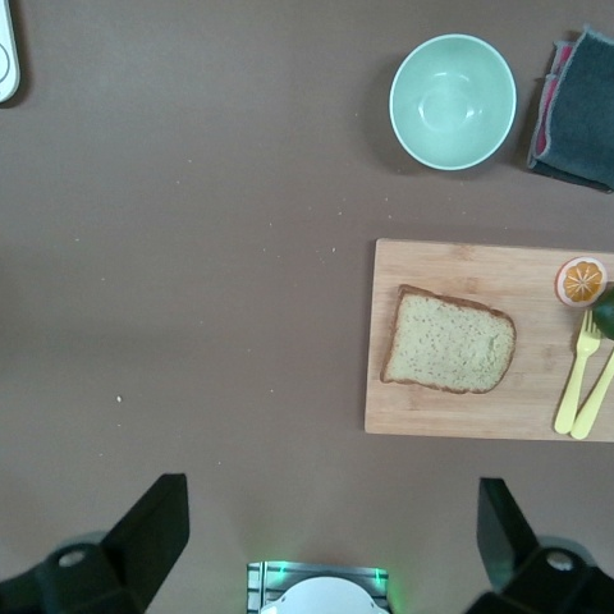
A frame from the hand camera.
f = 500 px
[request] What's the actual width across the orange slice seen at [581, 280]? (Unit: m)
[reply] About 0.056 meters
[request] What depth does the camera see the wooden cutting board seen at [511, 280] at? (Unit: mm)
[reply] About 554 millimeters
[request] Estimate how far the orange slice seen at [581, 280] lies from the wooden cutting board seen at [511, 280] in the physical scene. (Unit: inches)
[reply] About 3.1 inches
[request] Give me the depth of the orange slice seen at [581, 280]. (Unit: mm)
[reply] About 550 millimeters
